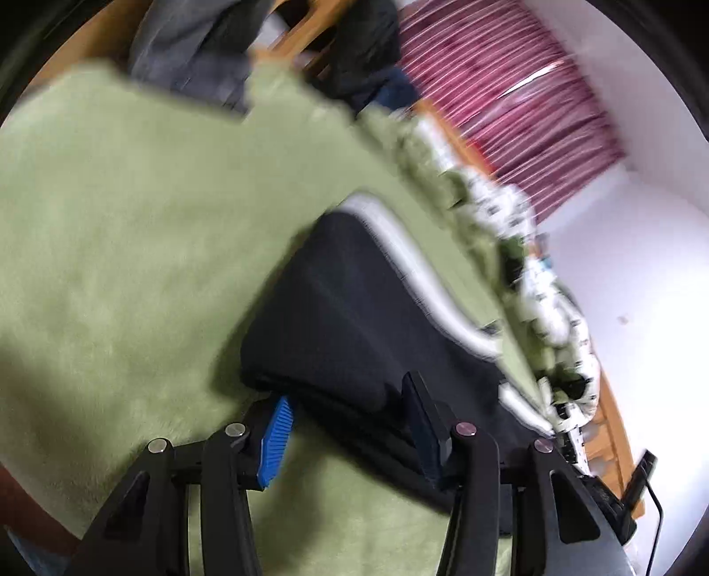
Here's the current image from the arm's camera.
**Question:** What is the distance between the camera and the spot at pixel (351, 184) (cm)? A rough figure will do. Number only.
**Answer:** 37

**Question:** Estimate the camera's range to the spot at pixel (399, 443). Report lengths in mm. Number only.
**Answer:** 125

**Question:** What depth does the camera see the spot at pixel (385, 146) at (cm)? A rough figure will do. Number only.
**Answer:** 70

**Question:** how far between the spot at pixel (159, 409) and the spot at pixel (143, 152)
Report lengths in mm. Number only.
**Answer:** 153

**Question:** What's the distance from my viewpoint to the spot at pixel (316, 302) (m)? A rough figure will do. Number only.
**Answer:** 0.13

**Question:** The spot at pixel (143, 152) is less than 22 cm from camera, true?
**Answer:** Yes.

